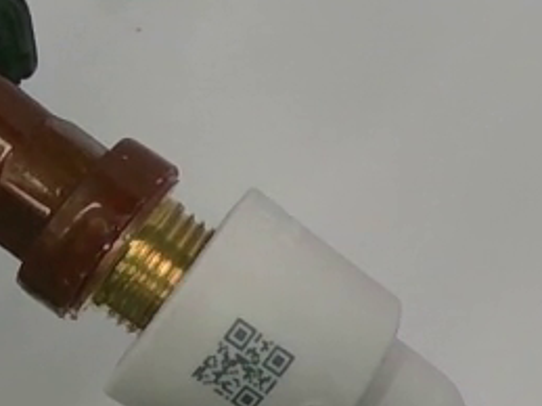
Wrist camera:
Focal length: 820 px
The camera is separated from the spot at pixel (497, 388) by 16.9in.
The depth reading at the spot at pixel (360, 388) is 4.2in.
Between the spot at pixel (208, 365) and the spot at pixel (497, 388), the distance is 14.1in.
